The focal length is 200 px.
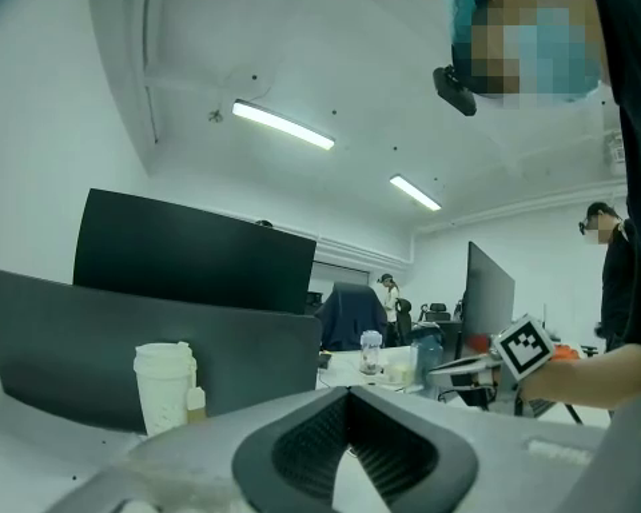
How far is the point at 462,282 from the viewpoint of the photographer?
312.0cm

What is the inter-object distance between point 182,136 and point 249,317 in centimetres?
414.8

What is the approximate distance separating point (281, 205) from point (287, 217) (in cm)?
24.3

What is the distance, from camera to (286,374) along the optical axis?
1.145 ft

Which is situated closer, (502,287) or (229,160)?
(502,287)

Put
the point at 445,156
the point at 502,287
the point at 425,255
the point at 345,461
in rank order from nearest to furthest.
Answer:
1. the point at 345,461
2. the point at 502,287
3. the point at 445,156
4. the point at 425,255

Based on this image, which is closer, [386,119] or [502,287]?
[502,287]

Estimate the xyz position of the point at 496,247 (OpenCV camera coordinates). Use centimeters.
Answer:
(298.0, -23.3, 273.6)

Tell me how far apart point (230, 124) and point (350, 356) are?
139.54 inches

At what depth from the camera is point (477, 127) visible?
2063mm

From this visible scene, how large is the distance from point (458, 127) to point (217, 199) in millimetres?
3707

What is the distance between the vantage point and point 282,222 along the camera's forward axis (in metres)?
3.352

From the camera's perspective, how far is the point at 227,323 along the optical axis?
1.053ft

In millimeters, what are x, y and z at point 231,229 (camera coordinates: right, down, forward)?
(-222, -71, 492)

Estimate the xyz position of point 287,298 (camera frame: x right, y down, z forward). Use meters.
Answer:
(-0.094, 0.118, 0.561)

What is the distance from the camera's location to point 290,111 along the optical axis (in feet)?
8.379

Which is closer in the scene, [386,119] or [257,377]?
[257,377]

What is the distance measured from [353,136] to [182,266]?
312.3 cm

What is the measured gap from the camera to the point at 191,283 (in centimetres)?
44.0

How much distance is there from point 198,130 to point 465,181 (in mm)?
4641

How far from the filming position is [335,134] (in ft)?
9.340

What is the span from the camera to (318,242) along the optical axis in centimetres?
357.5

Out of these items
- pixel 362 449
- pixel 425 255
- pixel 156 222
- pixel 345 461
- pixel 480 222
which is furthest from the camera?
pixel 425 255
